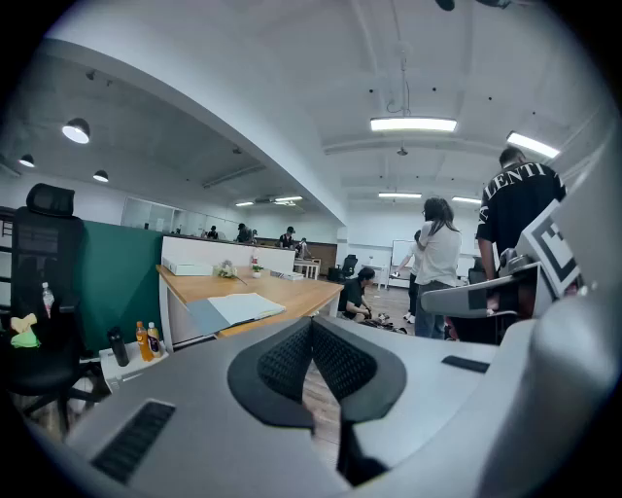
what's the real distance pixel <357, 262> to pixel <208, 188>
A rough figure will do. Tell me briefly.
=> ~21 feet
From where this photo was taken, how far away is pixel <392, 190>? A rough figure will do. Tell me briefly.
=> Somewhere near 14 feet.
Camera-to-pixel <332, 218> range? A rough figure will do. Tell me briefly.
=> 15 feet, roughly.
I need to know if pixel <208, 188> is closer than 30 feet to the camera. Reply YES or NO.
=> YES
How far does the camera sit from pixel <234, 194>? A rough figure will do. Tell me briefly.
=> Maybe 19 feet.
